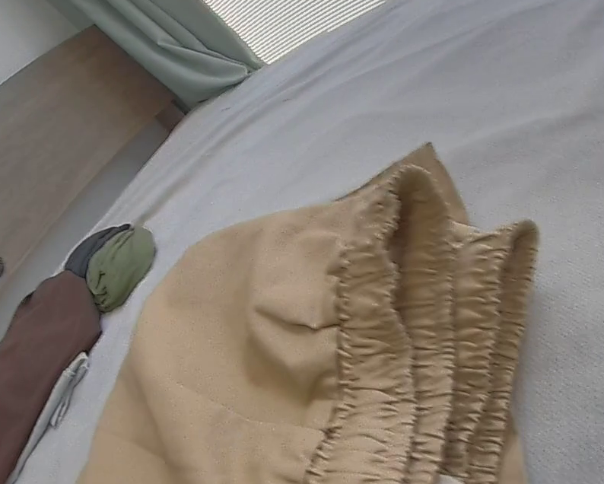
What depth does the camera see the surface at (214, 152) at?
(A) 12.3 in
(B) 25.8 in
B
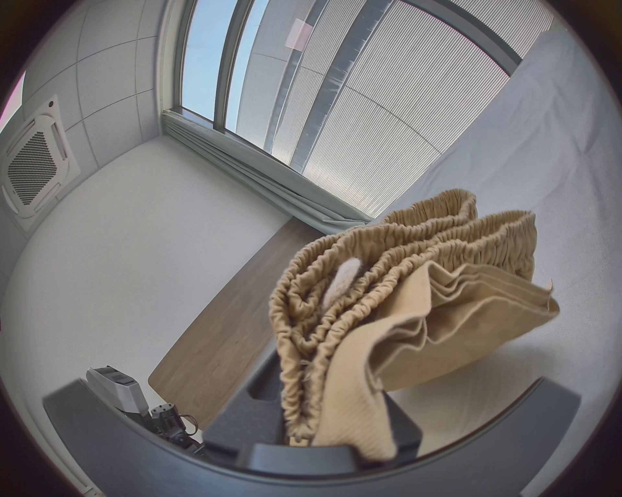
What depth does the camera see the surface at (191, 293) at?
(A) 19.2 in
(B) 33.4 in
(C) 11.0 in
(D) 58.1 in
B
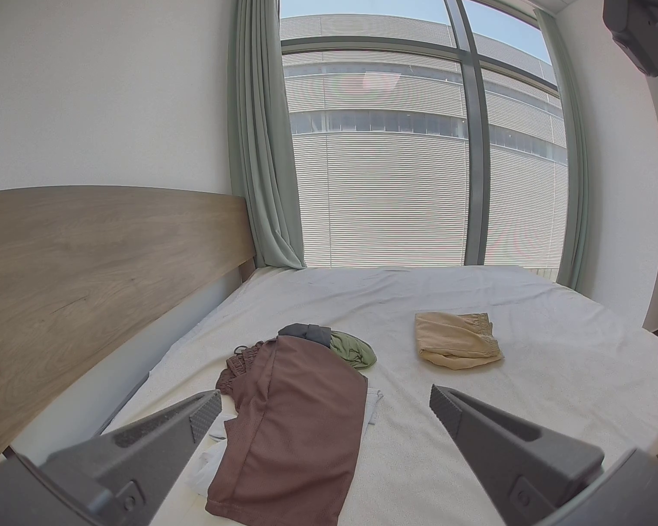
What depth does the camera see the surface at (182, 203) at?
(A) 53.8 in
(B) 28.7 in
B
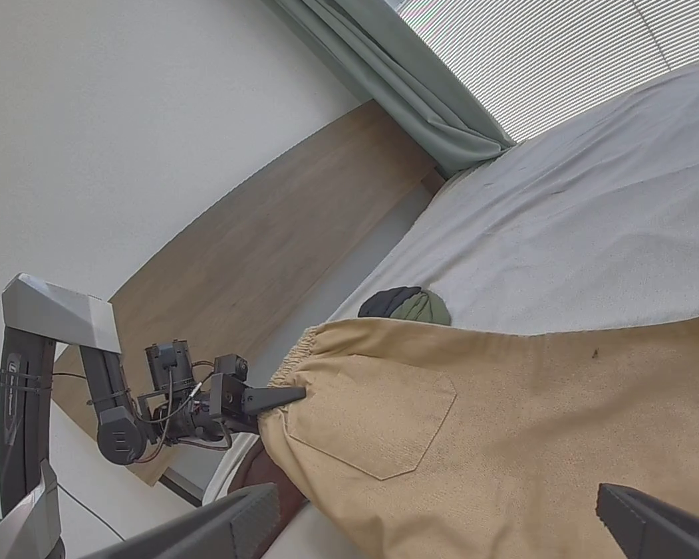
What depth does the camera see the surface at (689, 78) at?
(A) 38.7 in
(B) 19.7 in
B
